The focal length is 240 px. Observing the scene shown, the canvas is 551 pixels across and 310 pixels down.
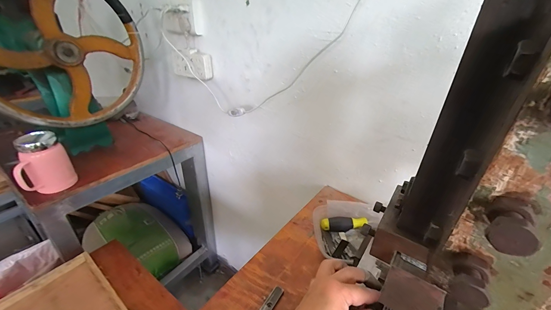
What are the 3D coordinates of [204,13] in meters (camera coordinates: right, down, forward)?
(-0.200, -0.398, 0.685)

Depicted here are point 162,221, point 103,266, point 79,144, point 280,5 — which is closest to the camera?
point 280,5

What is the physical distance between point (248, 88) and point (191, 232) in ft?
2.75

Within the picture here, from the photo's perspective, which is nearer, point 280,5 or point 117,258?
point 280,5

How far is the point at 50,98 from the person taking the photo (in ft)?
2.57

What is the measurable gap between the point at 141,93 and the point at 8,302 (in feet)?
2.38

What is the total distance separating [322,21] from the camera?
1.692 feet

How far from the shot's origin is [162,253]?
106.9 cm

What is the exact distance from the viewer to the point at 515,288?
0.452 ft

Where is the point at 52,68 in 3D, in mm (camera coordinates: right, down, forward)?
(-565, -219, 618)

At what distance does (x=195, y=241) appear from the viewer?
1.18 metres

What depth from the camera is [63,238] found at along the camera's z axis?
657mm

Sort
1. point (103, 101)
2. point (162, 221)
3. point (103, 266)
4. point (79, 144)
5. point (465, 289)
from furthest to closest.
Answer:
point (162, 221), point (103, 101), point (79, 144), point (103, 266), point (465, 289)

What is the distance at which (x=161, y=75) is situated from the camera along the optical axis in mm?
944

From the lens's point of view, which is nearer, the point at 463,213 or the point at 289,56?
the point at 463,213

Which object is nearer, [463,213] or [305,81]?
[463,213]

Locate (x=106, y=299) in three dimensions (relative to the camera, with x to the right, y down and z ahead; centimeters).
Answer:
(-36.8, 31.6, 53.2)

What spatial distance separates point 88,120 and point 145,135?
0.25 m

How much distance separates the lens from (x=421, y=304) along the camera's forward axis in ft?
0.69

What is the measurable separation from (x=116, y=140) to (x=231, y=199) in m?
0.51

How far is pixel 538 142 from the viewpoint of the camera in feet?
0.36

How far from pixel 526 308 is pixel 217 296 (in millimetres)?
373

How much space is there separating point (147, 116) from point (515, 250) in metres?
1.18
